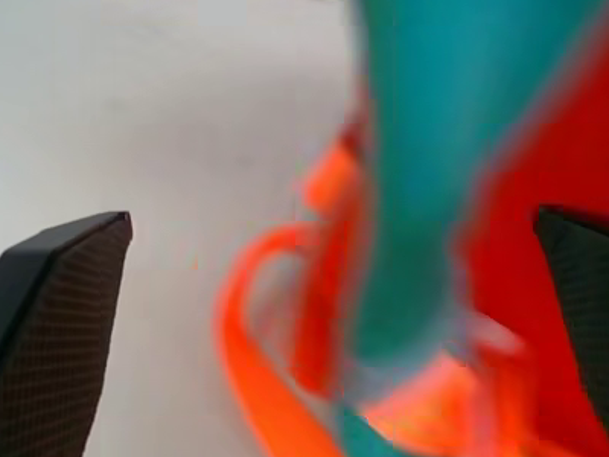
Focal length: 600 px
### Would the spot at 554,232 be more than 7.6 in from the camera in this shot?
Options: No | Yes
No

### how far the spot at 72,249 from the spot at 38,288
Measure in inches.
0.4 in

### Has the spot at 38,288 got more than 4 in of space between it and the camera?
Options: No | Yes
No

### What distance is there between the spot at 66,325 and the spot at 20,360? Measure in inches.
0.4 in

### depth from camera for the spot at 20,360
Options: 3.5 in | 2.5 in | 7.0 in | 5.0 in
2.5 in

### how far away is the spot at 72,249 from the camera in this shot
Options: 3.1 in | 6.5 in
3.1 in

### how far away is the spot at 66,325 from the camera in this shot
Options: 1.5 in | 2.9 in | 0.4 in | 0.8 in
2.9 in

